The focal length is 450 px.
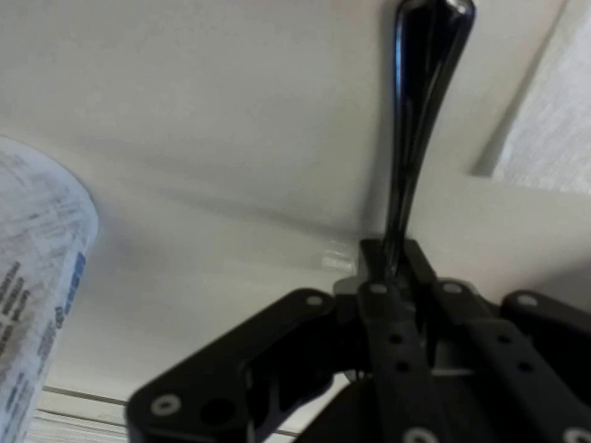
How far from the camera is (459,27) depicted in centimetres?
11.2

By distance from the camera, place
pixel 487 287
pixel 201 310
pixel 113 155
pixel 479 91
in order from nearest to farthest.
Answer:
1. pixel 479 91
2. pixel 113 155
3. pixel 487 287
4. pixel 201 310

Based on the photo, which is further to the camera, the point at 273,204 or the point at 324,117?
the point at 273,204

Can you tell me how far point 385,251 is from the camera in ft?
0.51

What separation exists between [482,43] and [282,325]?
0.289 ft

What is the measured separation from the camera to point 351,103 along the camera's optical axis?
0.13 meters

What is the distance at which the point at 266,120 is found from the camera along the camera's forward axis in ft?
0.44

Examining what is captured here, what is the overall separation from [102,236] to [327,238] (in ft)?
0.28

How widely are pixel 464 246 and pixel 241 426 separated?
0.11m

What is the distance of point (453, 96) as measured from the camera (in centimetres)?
12.7

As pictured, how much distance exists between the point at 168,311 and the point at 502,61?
6.56 inches

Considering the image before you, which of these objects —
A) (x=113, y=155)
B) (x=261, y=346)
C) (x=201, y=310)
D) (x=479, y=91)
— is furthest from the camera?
(x=201, y=310)

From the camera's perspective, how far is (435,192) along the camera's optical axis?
0.497 ft

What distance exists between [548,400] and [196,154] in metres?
0.11

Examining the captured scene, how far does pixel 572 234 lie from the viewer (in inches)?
6.36

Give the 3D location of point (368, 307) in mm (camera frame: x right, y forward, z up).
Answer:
(19, 117, -22)

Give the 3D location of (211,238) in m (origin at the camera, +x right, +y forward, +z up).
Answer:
(-0.032, 0.173, -0.006)

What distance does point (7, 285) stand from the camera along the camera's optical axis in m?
0.12

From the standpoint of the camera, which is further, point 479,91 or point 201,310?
point 201,310

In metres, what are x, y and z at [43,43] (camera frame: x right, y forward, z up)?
(-0.067, 0.122, 0.047)

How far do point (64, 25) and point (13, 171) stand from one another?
0.153 feet

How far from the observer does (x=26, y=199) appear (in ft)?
0.44

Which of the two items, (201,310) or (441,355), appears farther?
(201,310)
